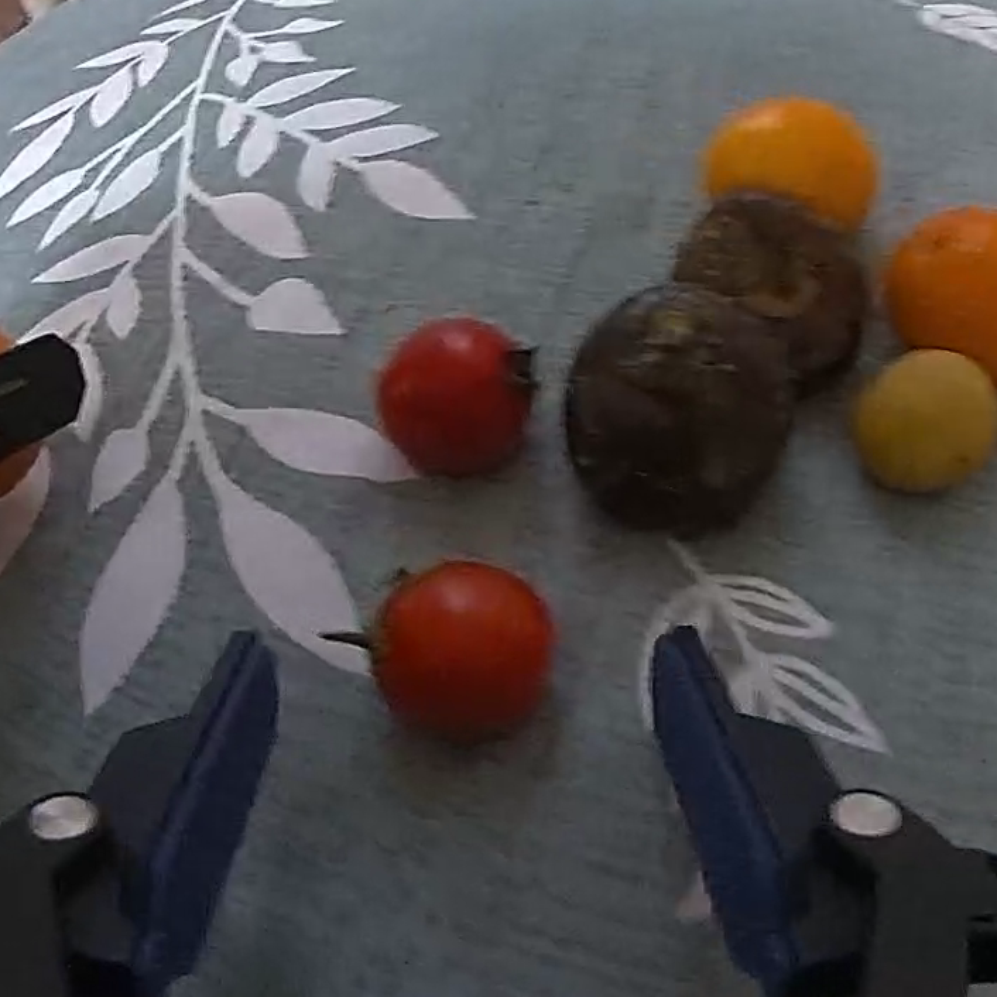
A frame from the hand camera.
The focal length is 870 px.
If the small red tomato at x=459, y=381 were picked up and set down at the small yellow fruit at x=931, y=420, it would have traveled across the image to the right.
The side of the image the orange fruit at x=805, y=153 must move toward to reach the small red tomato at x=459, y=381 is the left.
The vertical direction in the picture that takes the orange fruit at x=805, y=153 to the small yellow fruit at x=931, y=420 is down.
